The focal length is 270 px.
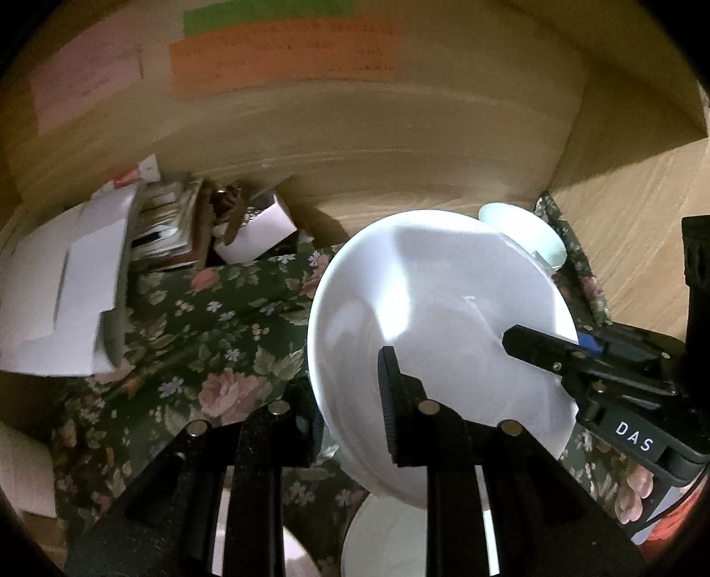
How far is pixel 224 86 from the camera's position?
168 millimetres

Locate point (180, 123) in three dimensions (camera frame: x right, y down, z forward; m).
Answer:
(-0.159, -0.148, 0.178)

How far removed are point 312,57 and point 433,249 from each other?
19.5cm

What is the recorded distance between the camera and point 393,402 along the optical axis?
8.1 centimetres

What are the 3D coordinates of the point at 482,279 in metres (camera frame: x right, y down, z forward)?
(0.077, -0.004, 0.151)

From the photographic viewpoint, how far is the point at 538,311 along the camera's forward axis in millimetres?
136

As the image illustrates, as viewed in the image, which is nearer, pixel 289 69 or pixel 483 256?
pixel 483 256

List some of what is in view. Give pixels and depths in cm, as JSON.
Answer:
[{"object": "small white box", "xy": [257, 230], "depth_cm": 22.0}, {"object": "white plate", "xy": [435, 319], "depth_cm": 14.6}]

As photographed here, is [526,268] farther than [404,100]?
No

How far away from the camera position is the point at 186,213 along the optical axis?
7.12 inches

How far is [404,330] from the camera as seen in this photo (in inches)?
5.58

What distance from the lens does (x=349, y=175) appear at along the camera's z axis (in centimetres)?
28.2

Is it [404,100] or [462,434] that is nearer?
[462,434]

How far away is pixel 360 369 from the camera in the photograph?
127mm

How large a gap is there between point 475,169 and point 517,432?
1.120 feet

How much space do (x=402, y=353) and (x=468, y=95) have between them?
28.1 centimetres

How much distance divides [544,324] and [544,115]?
325 millimetres

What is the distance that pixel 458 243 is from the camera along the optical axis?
0.15 m
